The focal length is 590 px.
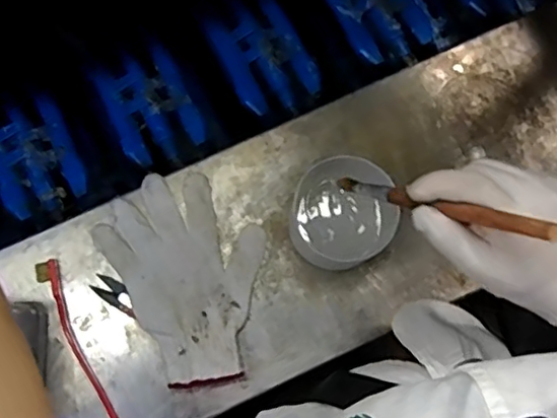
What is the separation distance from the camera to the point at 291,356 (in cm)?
56.9

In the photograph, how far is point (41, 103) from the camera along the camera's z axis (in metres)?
0.64

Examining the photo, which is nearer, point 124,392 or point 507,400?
point 507,400

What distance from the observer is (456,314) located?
516 millimetres

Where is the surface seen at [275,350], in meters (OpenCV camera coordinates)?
(-0.003, 0.136, 0.570)

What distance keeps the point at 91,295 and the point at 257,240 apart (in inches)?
6.77

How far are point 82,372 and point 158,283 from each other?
0.11m

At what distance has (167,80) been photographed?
0.66 metres

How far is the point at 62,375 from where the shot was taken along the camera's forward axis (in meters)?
0.55

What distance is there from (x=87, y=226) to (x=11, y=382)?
353 mm

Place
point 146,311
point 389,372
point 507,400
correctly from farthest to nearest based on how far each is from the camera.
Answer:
point 146,311
point 389,372
point 507,400

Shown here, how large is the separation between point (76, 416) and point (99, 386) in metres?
0.03

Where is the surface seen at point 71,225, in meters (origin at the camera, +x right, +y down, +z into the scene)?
(-0.208, 0.017, 0.585)

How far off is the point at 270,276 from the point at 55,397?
0.23 m

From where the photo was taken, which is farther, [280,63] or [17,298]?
[280,63]

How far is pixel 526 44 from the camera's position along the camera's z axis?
25.69 inches

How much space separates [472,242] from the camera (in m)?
0.37

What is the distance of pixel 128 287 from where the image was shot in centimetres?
56.5

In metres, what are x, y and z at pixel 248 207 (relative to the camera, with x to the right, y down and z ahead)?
(-0.031, -0.002, 0.599)

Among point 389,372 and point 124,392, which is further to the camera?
point 124,392

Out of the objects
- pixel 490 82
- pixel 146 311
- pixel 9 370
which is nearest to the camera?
pixel 9 370

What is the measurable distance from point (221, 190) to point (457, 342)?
264 millimetres

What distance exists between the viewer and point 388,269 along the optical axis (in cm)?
59.0
